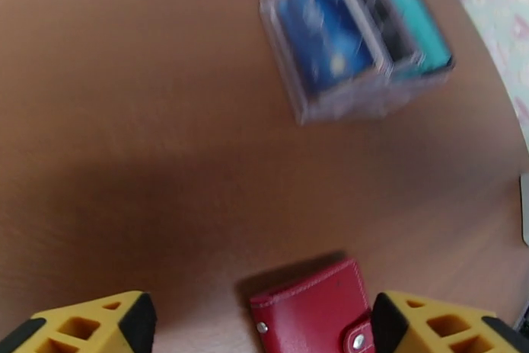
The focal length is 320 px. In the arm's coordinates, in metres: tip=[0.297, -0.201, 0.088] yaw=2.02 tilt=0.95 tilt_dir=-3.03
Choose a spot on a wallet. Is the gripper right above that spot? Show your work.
Wallet: at (312, 325)
Going straight down, the gripper lands at: (210, 293)
Error right in the picture ≈ 0.056 m
Error up in the picture ≈ -0.020 m
Picture right, in the arm's axes = (cos(yaw), sin(yaw)) = (cos(2.02), sin(2.02)) = (-0.434, 0.901)
Picture up, in the arm's axes = (-sin(yaw), cos(yaw)) = (-0.901, -0.434)
Move = error right × picture right + error up × picture up = 0.056 × (-0.434, 0.901) + (-0.020) × (-0.901, -0.434) = (-0.006, 0.059) m
Target = tip + move = (0.297, -0.201) + (-0.006, 0.059) = (0.291, -0.142) m
Length of the move = √((-0.006)² + 0.059²) = 0.059 m
Lined up (within 0.02 m)? 0.059 ≥ 0.02, so no
